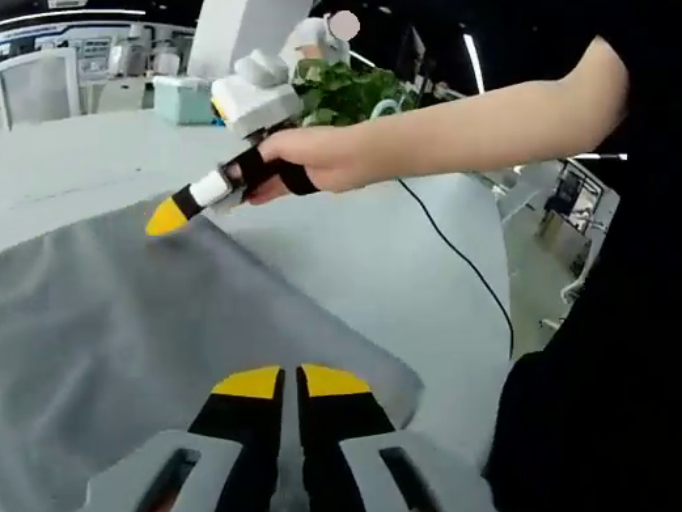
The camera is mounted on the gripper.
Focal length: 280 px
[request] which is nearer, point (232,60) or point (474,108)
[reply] point (474,108)
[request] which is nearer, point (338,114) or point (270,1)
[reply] point (338,114)
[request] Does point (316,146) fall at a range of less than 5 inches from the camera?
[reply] No.
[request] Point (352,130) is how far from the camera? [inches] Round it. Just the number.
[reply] 8
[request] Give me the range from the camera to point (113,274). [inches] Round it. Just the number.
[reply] 7
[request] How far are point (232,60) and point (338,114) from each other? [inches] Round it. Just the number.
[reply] 110
